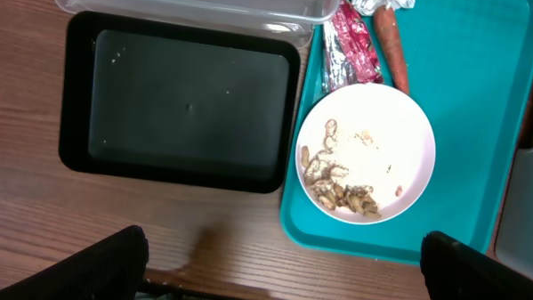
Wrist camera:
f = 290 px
Someone facing the camera is told to glance toward the white plate at (x=367, y=107). With 12 o'clock straight ahead, should they glance nearer 9 o'clock or 3 o'clock?

9 o'clock

If the teal tray at (x=473, y=28) were pushed directly away from the centre of the photo, which way would it move in the image, left or right?

Right

If you faced the camera, which of your ears, left or right, would be farther from the teal tray at (x=473, y=28)?

Right

